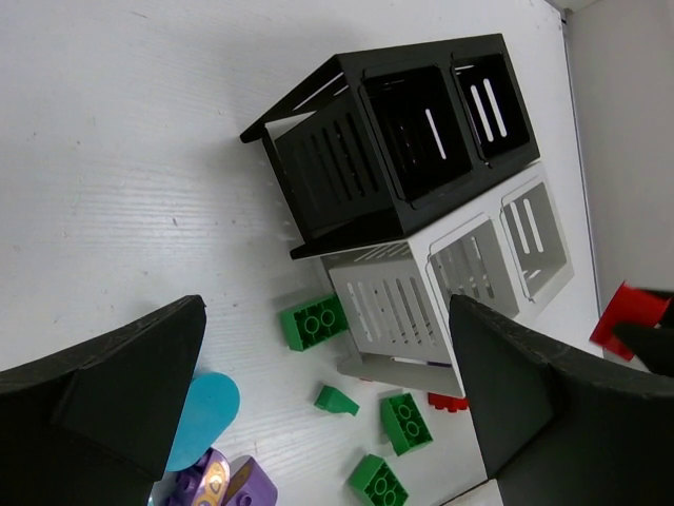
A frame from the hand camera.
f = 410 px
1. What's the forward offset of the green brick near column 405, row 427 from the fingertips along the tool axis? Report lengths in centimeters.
3.3 centimeters
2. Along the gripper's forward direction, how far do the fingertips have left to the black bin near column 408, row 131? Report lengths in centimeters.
18.9 centimeters
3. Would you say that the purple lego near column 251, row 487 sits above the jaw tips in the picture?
no
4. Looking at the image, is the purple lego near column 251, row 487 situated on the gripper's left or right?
left
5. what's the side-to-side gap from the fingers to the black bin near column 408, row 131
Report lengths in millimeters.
58 millimeters right
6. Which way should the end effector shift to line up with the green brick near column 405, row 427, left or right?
right
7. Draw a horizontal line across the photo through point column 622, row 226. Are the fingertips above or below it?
below
